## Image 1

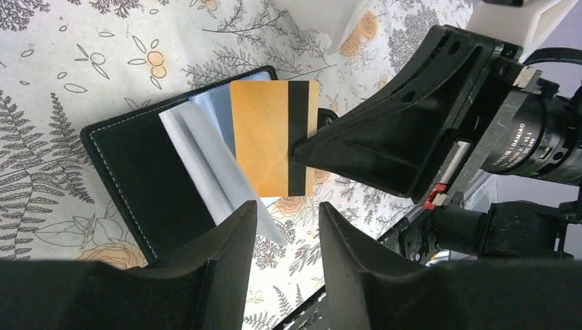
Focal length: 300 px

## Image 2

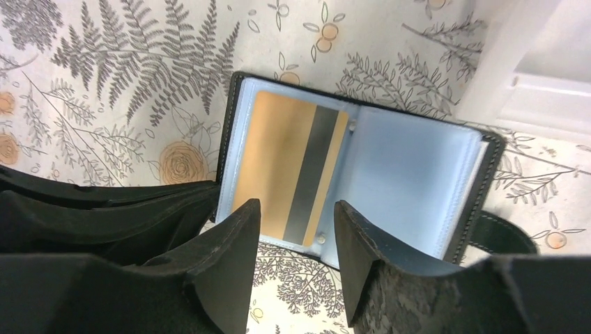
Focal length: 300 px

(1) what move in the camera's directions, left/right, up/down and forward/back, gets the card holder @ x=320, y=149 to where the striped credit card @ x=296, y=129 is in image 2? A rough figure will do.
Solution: left by 14 mm, up by 12 mm and forward by 0 mm
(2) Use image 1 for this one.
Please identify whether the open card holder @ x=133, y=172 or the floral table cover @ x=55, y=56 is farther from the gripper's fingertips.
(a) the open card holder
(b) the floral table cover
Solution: (b)
